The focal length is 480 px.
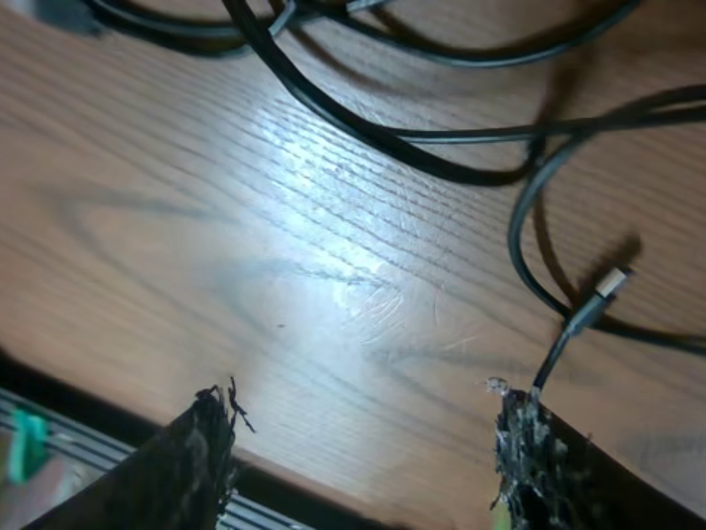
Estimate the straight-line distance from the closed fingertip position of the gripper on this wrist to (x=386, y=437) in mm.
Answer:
212

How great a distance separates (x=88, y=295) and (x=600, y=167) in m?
0.282

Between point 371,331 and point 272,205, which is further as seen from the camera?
point 371,331

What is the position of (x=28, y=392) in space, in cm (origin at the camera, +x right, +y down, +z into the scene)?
(-23.3, 9.2, 34.1)

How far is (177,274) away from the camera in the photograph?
261 mm

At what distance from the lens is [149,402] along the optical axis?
33.5 centimetres

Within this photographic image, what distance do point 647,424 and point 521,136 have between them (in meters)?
0.165

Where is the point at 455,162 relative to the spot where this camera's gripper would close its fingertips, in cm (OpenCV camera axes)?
(4.1, -7.5, 9.5)

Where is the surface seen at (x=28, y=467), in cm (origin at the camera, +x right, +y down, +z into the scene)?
(-24.9, 15.6, 36.4)

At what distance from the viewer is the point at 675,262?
19.1 cm

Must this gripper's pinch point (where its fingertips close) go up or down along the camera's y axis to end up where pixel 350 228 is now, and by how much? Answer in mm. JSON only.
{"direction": "up", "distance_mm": 51}

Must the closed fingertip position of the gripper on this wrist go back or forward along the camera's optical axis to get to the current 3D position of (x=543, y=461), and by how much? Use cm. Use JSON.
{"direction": "back", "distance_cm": 2.3}

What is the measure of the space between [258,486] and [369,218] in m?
0.237

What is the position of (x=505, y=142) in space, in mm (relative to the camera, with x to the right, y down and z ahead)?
(58, -47, 181)

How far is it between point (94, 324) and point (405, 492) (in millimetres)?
231

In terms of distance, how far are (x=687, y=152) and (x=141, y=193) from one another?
0.769 ft

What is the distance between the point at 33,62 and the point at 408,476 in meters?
0.306

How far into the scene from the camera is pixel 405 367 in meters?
0.257

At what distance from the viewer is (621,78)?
0.527 ft

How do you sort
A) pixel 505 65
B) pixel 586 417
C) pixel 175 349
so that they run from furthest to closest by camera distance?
pixel 175 349 > pixel 586 417 > pixel 505 65

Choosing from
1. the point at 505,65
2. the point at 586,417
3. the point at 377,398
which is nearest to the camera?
the point at 505,65

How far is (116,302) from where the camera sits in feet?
0.938

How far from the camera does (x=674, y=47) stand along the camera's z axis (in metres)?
0.152

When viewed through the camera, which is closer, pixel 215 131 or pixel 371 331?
pixel 215 131

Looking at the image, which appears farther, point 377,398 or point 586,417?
point 377,398

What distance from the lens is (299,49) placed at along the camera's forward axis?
0.181 metres

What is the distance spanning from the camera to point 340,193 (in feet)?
0.689
